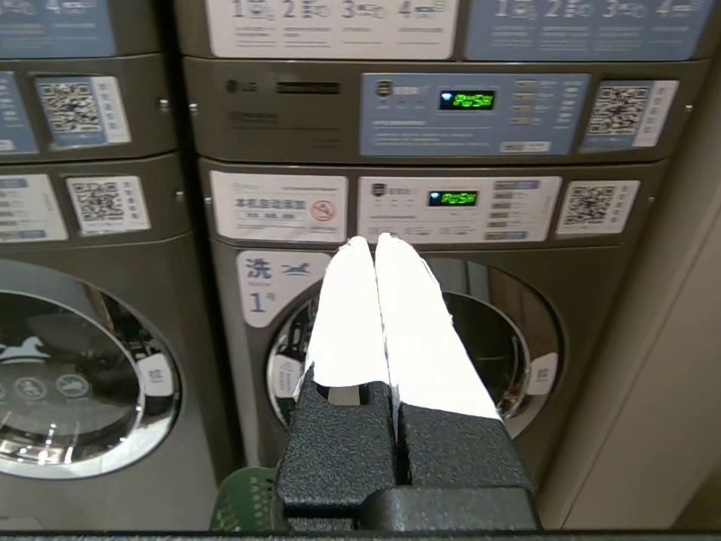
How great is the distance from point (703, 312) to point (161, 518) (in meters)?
1.20

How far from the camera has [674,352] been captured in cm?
89.3

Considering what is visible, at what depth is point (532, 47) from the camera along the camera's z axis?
58.8 centimetres

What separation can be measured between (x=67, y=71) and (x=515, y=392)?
88.9 cm

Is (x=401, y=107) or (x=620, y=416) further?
(x=620, y=416)

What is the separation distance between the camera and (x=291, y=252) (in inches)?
28.82

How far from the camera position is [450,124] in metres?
0.63

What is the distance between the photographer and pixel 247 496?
3.464ft

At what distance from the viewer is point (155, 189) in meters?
0.69

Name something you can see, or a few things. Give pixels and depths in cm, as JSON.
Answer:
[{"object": "basket", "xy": [245, 500], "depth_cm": 105.8}]

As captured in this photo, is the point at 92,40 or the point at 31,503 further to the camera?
the point at 31,503

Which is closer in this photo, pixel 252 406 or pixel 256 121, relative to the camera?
pixel 256 121

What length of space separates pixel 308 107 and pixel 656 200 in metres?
0.57

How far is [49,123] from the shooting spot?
0.61 meters

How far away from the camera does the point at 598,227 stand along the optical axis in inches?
29.45

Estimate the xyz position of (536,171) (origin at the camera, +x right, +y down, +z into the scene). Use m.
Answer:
(0.238, -0.134, 0.679)

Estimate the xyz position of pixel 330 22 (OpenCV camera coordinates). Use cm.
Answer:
(-3.5, -28.3, 55.7)

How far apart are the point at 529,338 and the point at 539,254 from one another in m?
0.18
